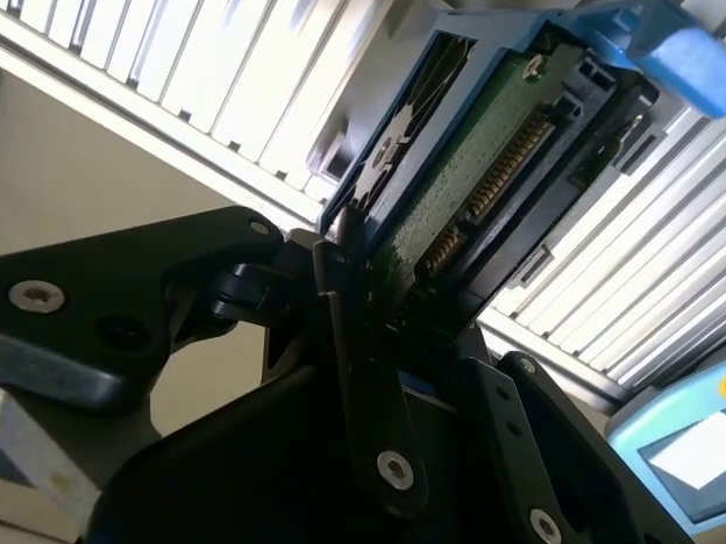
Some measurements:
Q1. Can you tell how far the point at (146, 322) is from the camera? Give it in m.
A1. 0.073 m.

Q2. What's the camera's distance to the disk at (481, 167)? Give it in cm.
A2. 10.5 cm, roughly.

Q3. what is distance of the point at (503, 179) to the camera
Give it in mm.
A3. Maybe 101 mm.

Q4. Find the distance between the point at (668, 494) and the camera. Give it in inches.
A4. Its depth is about 18.4 in.

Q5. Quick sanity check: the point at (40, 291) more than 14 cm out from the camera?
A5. no

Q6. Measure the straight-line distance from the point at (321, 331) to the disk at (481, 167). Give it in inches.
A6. They're about 2.0 in apart.

